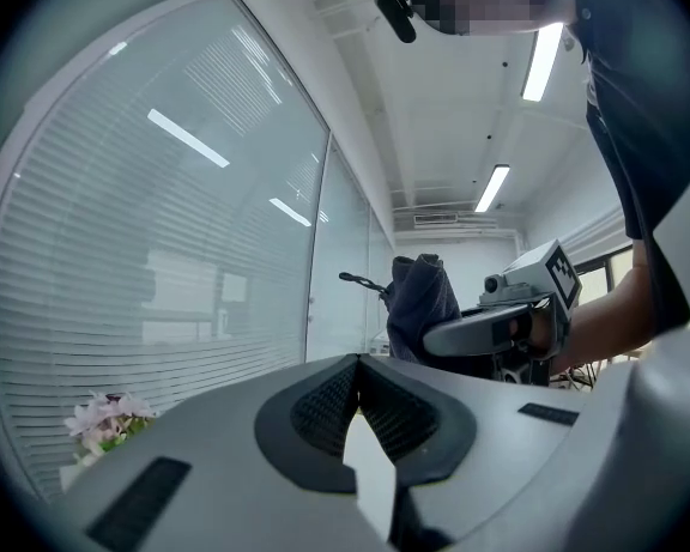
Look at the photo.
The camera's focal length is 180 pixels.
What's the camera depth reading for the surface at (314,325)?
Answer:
It's roughly 0.95 m from the lens.
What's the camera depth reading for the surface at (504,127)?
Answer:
It's roughly 1.33 m from the lens.
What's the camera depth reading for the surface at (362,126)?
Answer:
It's roughly 1.75 m from the lens.
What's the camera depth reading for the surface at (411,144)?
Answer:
It's roughly 2.13 m from the lens.
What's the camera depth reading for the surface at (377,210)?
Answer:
It's roughly 2.38 m from the lens.
